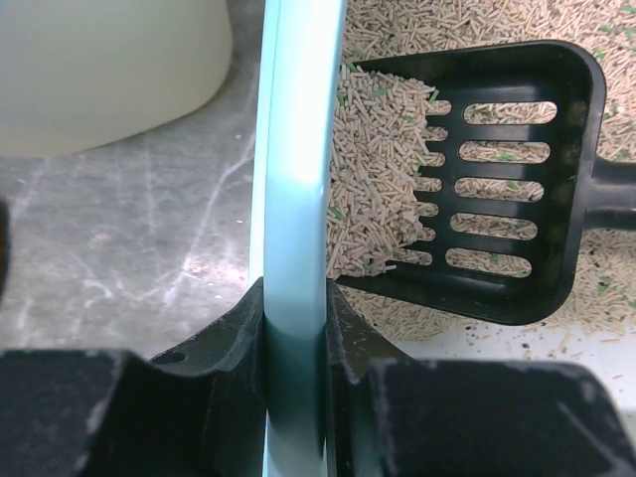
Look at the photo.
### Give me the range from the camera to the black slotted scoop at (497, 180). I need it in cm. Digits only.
21.6

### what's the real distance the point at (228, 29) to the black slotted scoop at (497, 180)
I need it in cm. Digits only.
18.2

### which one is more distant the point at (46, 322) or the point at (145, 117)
point at (46, 322)

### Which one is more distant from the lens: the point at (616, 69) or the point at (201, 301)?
point at (201, 301)

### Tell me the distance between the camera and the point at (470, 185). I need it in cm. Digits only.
22.5

